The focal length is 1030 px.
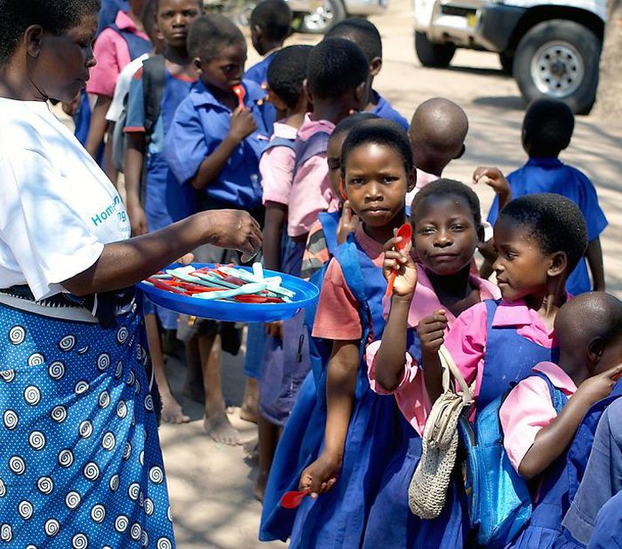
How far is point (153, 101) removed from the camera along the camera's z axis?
4.95 metres

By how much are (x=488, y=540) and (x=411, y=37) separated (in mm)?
16532

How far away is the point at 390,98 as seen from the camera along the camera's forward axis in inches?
460

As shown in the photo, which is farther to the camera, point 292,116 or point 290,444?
point 292,116

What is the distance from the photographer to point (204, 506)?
4.28 meters

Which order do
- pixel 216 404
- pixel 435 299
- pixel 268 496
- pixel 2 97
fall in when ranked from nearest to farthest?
pixel 2 97
pixel 435 299
pixel 268 496
pixel 216 404

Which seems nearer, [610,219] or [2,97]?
[2,97]

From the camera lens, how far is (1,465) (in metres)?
2.41

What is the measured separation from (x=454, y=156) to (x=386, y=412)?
1.33 meters

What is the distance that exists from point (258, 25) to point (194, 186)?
4.80 ft

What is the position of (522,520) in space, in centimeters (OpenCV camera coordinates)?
(51, 60, 251)

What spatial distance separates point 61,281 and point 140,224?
279 cm

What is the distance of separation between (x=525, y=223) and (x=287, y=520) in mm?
1233

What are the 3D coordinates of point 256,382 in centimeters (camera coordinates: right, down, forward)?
(-27, 52, 503)

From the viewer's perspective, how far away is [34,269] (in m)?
2.26

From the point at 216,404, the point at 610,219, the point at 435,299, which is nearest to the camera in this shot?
the point at 435,299

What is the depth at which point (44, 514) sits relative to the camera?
2.45 m

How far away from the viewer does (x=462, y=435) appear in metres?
2.59

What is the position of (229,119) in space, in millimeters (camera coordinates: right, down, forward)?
(-361, -688, 4598)

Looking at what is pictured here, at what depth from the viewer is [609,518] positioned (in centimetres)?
155

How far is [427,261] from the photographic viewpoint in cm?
286

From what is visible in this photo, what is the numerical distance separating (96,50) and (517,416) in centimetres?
397

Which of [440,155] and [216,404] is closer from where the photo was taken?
[440,155]
